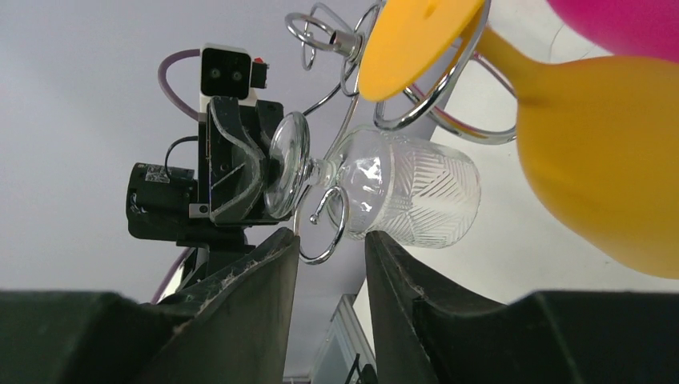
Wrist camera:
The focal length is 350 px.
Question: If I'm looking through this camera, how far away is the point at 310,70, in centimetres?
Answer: 61.7 cm

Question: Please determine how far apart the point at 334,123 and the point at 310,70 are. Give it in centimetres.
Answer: 10.9 cm

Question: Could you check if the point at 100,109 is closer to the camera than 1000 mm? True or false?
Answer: true

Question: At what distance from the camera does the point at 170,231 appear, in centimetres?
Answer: 33.0 cm

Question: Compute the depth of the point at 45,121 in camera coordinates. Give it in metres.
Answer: 0.536 m

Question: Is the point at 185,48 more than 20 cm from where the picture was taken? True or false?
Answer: true

